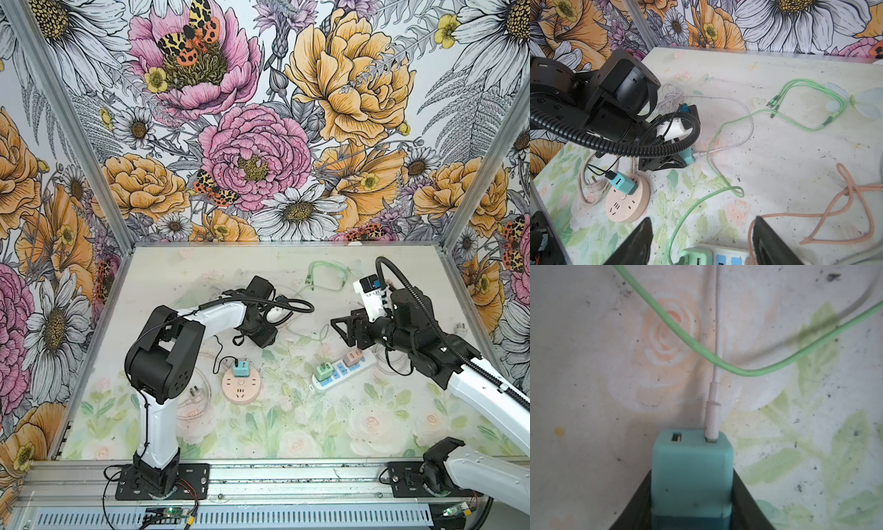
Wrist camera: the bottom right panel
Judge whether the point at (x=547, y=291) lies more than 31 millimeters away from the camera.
Yes
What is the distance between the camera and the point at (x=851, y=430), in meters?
0.114 meters
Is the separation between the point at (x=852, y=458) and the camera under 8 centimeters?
No
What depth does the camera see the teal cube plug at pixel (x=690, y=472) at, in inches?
2.8 inches
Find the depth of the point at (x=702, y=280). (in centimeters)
8.4 centimeters
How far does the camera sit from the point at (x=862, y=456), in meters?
0.118 meters
